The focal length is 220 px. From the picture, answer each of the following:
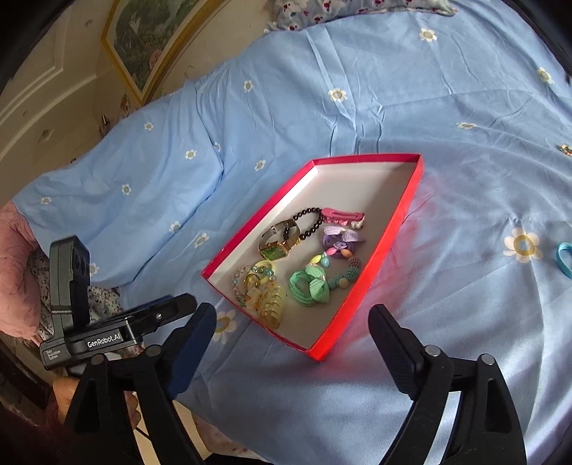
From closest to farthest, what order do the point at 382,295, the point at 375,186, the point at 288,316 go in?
the point at 382,295
the point at 288,316
the point at 375,186

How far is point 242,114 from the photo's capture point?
26.19 inches

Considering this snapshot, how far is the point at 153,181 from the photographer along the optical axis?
69.6 cm

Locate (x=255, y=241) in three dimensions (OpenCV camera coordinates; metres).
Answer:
(-0.053, -0.007, 0.335)

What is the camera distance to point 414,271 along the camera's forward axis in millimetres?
167

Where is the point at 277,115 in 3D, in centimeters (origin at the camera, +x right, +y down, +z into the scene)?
(-3.9, -39.9, 59.1)

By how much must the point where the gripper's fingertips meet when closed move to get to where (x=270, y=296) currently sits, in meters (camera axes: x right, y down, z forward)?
(-0.020, 0.011, 0.073)

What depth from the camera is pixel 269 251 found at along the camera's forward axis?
0.897 ft

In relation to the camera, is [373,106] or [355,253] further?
[373,106]

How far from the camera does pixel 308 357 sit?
0.161m

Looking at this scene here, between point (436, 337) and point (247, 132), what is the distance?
778 millimetres

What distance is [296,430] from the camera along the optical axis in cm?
11.0

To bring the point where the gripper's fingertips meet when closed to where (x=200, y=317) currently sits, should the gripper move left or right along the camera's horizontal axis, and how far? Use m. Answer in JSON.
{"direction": "left", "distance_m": 0.043}

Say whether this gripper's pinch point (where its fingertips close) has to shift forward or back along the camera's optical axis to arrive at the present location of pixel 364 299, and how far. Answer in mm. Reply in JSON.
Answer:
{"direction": "forward", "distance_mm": 50}

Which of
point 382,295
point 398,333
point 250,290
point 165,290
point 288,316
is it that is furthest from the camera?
point 165,290

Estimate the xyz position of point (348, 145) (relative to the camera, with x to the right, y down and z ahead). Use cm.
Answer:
(13.6, -23.7, 46.8)

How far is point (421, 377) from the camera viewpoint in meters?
0.057

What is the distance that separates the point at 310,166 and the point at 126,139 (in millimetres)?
819

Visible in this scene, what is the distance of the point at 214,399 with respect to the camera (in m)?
0.163

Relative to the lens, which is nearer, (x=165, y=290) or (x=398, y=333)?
(x=398, y=333)

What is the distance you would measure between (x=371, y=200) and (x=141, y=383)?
29.2 cm

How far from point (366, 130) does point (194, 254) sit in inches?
19.73

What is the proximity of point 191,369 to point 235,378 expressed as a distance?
0.398ft

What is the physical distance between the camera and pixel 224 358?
20.0cm

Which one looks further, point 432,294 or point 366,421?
point 432,294

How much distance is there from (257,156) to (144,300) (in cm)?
55.8

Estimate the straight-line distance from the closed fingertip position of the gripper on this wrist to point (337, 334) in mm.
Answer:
56
